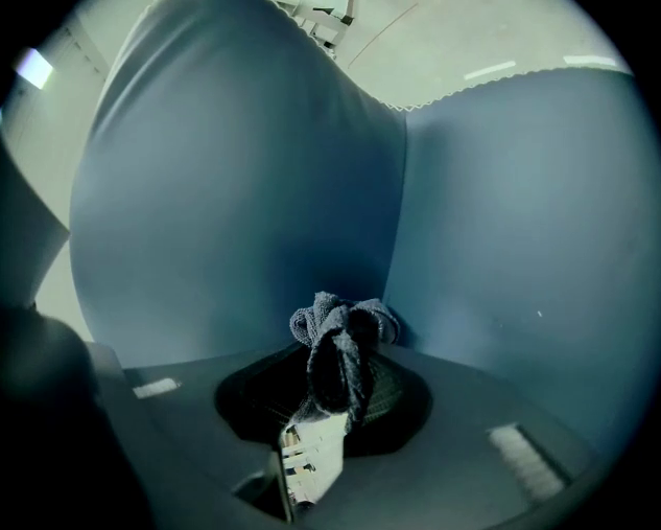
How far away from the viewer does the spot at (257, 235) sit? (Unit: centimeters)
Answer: 11.2 centimeters
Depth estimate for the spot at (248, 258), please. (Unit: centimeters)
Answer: 11.2 centimeters
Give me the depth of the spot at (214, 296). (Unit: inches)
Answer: 4.3 inches
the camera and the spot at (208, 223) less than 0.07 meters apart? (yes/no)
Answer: no
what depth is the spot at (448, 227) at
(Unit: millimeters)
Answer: 99 millimeters
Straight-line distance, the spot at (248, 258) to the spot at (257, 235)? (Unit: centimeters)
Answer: 1.9 centimeters
